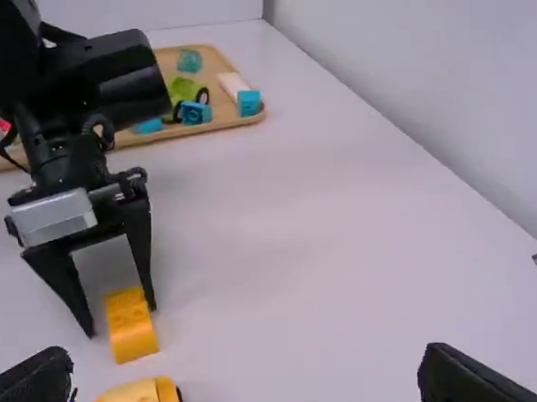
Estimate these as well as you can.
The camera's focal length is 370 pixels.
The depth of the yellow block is 11 inches.
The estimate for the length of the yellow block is 2 inches.
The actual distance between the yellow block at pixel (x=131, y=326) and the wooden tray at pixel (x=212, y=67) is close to 20 inches.
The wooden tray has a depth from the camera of 25 inches.
